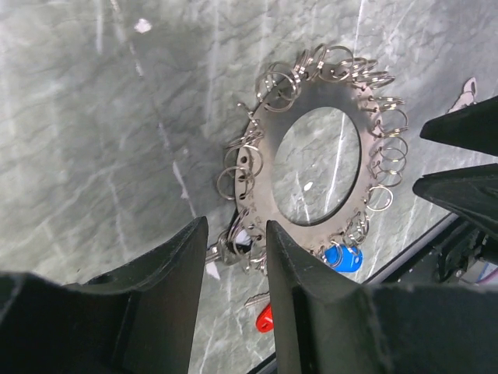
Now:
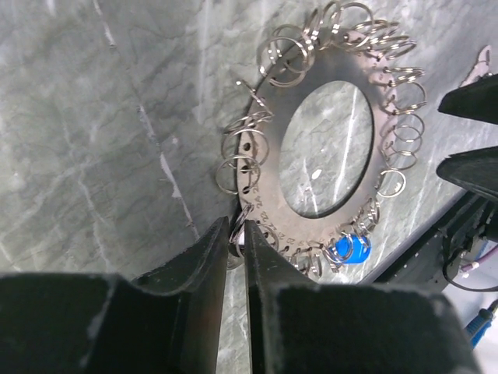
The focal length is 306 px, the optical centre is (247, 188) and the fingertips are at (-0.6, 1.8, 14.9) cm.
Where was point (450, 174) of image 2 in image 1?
[425, 192]
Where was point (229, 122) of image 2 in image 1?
[230, 139]
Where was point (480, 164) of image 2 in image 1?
[447, 184]
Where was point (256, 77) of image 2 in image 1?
[254, 102]
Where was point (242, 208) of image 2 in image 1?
[239, 211]
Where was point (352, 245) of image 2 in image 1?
[342, 255]
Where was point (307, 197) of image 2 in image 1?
[300, 206]
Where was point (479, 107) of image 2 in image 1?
[455, 134]
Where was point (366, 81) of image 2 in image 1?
[352, 107]
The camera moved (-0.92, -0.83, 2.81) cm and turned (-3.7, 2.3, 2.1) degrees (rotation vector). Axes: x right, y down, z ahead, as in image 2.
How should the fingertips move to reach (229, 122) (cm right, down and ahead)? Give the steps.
Match in image 1: (230, 139)
Lens distortion: small
Corrected for the turn = (230, 139) rotated by (3.7, -2.3, -2.1) degrees = (215, 119)
Shift in x = 215 - 229 = -14 px
Pixels from centre = 215 - 247 = -32 px
Depth = (focal length * move right - pixels from centre * move ahead) / shift = (306 * (-0.92) - (-32) * 2.81) / (-14) = (-281.52 - (-89.92)) / (-14) = -191.6 / (-14) = 13.7 cm
Right of the camera = (x - centre x) * depth / focal length = (229 - 247) * 13.7 / 306 = -0.8 cm
Down from the camera = (y - centre y) * depth / focal length = (122 - 188) * 13.7 / 306 = -3.0 cm
Offset = (right, down, depth) - fingertips = (-0.8, -3.0, 13.7) - (-0.6, 1.8, 14.9) = (-0.2, -4.8, -1.2) cm
Between the fingers? no
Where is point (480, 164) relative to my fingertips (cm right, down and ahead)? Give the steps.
Match in image 1: (447, 184)
Lens distortion: small
Corrected for the turn = (447, 184) rotated by (3.7, -2.3, -2.1) degrees = (430, 158)
Shift in x = 430 - 480 = -50 px
Pixels from centre = 430 - 247 = 183 px
Depth = (focal length * move right - pixels from centre * move ahead) / shift = (306 * (-0.92) - 183 * 2.81) / (-50) = (-281.52 - 514.23) / (-50) = -795.75 / (-50) = 15.9 cm
Right of the camera ~ 12.3 cm
Down from the camera ~ -1.3 cm
Offset = (right, down, depth) - fingertips = (12.3, -1.3, 15.9) - (-0.6, 1.8, 14.9) = (12.9, -3.1, 1.0) cm
Between the fingers? no
